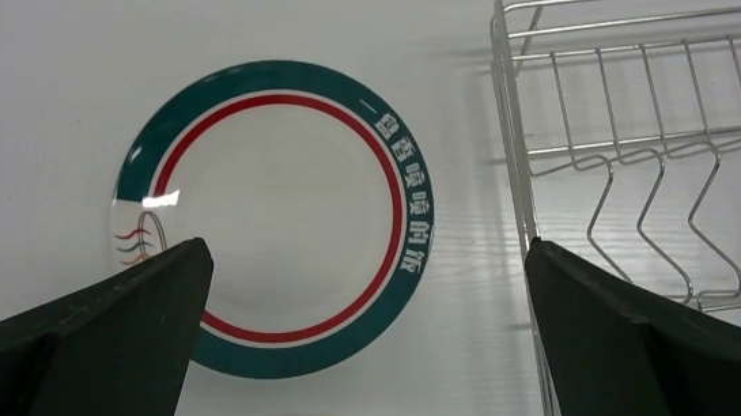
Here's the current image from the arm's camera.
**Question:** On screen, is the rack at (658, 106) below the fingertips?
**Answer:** no

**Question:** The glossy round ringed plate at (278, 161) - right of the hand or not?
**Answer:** no

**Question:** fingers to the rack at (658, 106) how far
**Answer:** 29.6cm

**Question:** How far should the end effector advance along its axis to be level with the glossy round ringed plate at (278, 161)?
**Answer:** 15.6cm

